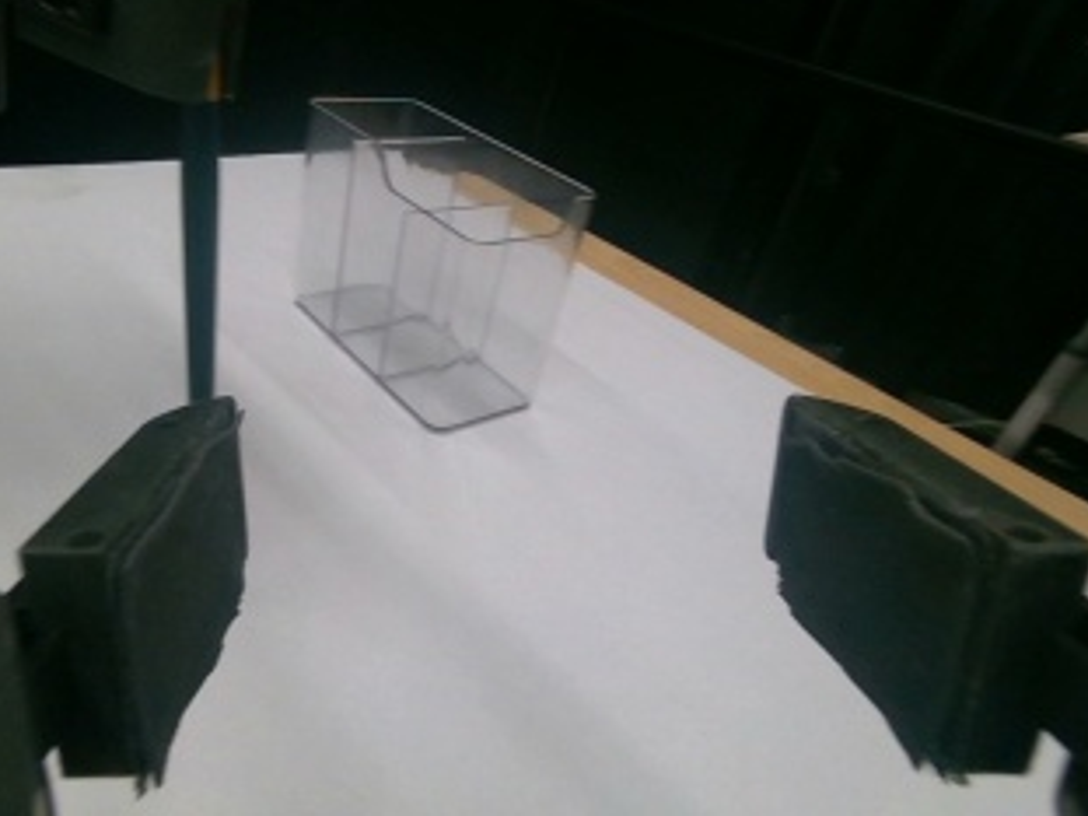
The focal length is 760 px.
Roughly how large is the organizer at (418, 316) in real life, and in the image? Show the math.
Physical size ≈ 12.3 cm
Opposite edges: (384, 382), (461, 123)
Apparent size = √((461 - 384)² + (382 - 123)²) = 270 px
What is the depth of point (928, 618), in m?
0.071
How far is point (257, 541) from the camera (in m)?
0.250
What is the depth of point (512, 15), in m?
1.406
